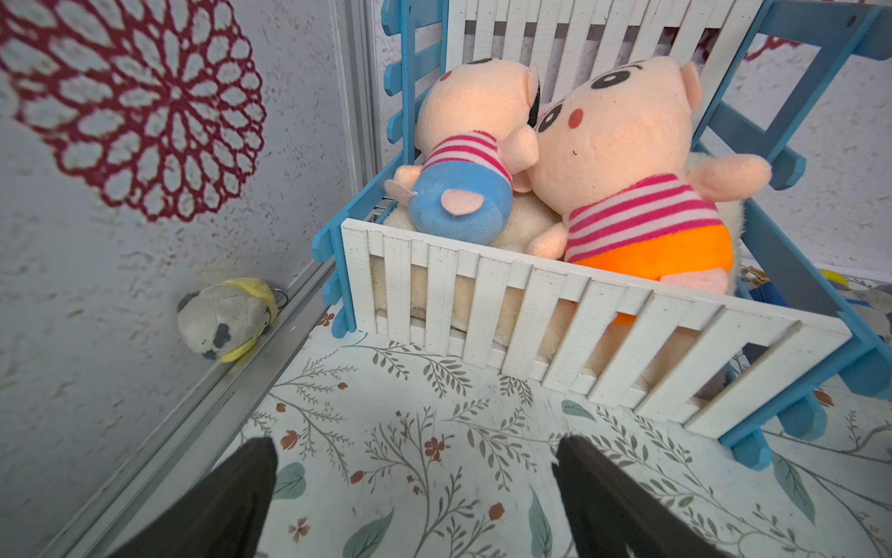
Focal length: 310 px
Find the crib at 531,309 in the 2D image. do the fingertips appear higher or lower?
In the 2D image, the fingertips appear lower than the crib at 531,309.

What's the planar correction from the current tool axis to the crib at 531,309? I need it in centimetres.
Shift 6.9 cm to the right and 2.1 cm down.

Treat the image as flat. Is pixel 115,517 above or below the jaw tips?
In the image, pixel 115,517 is below the jaw tips.

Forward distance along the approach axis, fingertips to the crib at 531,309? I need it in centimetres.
10.9 cm from the fingertips.

